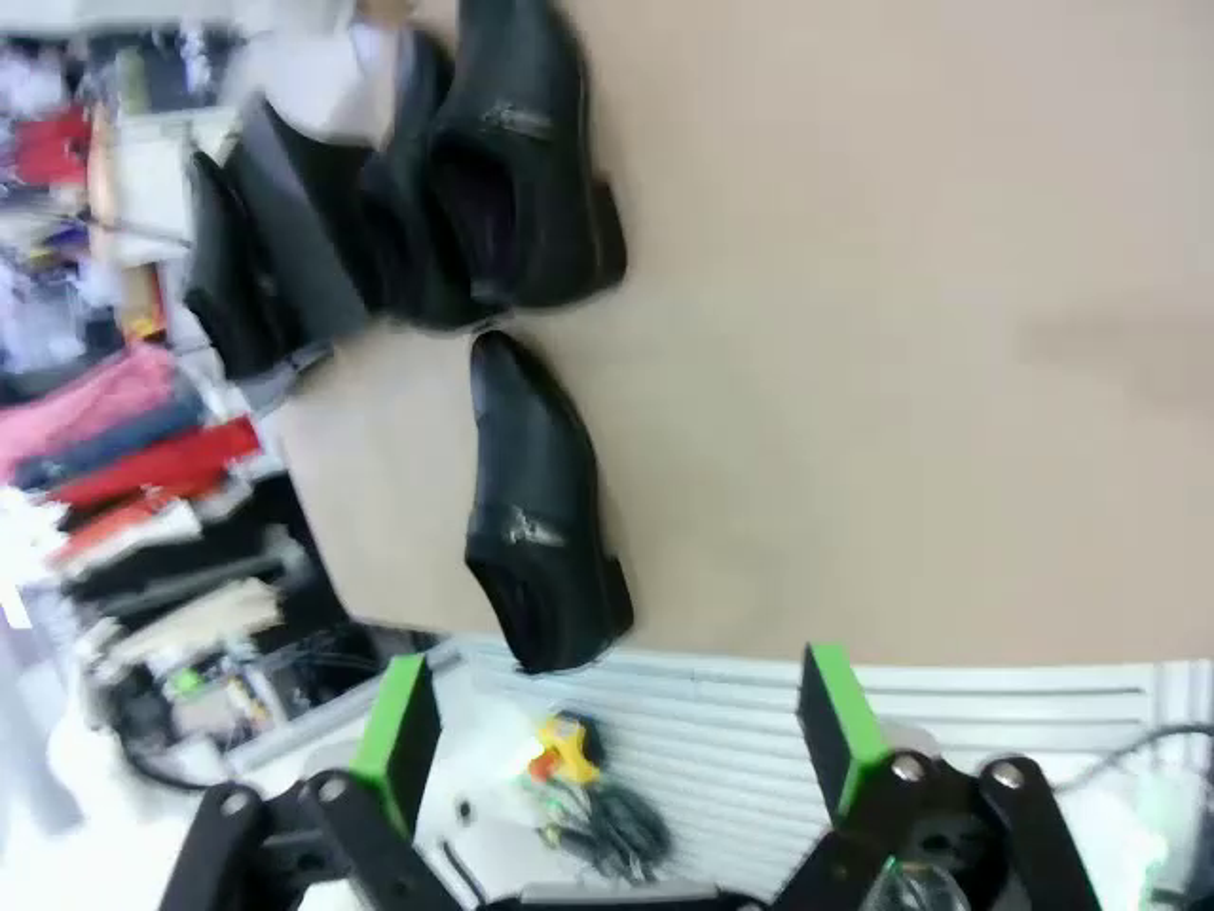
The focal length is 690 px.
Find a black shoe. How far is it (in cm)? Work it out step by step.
Position in the image: (537, 558)
Endpoints: (486, 333), (569, 666)
Apparent size = sqrt((569 - 486)**2 + (666 - 333)**2) = 343 px
True size ~ 26.9 cm
Depth = focal length * true size / apparent size = 690 * 26.9 / 343 = 54.1 cm
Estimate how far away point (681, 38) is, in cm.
36.0
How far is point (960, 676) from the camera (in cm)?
50.9
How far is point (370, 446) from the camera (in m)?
0.81
